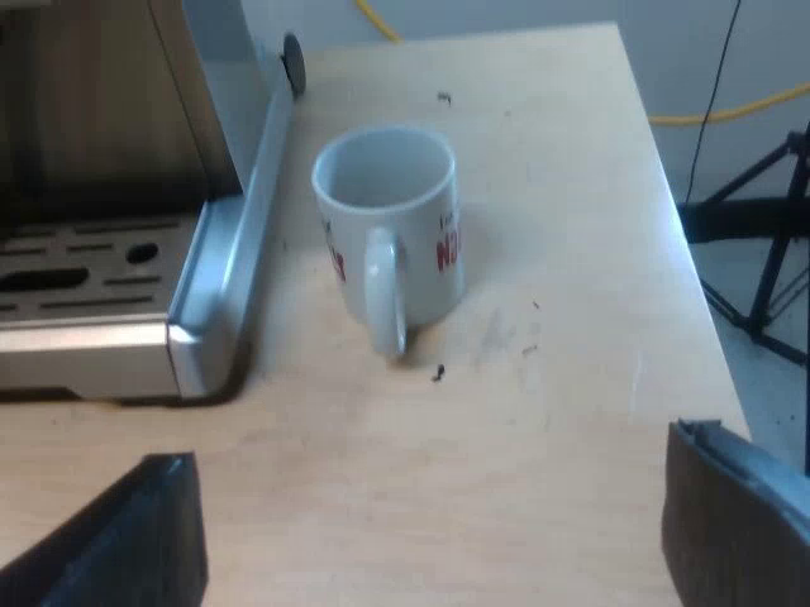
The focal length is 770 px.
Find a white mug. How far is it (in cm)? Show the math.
Location: (384, 182)
Endpoints: (373, 129), (421, 324)
Apparent size = sqrt((421 - 373)**2 + (324 - 129)**2) = 201 px
Real size ~ 12.1 cm
Depth = focal length * real size / apparent size = 770 * 12.1 / 201 = 46.4 cm
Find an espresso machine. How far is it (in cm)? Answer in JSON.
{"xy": [147, 113], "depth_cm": 46.1}
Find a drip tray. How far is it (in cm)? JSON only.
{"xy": [91, 271], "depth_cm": 45.6}
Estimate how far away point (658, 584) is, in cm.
35.7
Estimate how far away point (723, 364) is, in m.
0.439
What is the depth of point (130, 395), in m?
0.441
